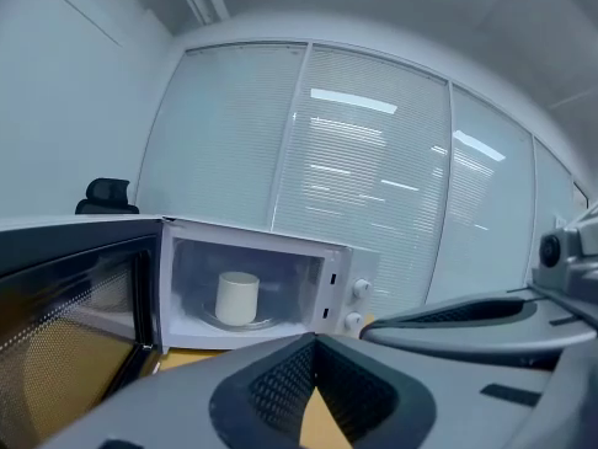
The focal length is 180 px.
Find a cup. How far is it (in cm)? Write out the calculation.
Position in the image: (238, 298)
Edges: (215, 297), (256, 301)
Span in pixels = √((256 − 215)² + (301 − 297)²) = 41 px
True span ≈ 8.4 cm
Distance from the camera = focal length × true span / span in pixels = 180 × 8.4 / 41 = 36.9 cm
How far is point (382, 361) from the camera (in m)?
0.071
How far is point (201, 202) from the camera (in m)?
1.135
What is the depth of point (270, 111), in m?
1.085
